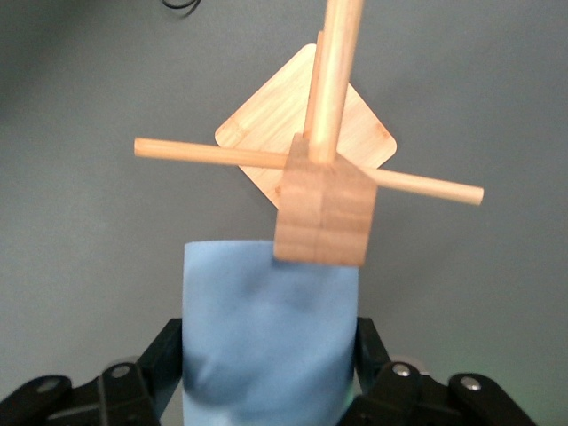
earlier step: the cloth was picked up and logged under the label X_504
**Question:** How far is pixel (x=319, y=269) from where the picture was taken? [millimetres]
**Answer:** Maybe 122mm.

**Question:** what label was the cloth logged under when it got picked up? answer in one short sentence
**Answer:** the cloth was logged under the label X_504.

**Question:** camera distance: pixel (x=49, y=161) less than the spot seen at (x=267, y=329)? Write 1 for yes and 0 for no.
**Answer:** 0

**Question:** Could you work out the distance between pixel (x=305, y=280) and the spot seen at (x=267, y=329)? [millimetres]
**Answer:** It's about 22mm.

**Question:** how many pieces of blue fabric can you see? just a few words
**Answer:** one piece

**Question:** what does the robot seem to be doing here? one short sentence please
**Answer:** it seems to be bringing a blue cloth to a wooden stand, maybe to hang it up.

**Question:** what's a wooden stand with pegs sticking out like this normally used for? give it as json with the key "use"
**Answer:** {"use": "hanging or holding things on its pegs"}

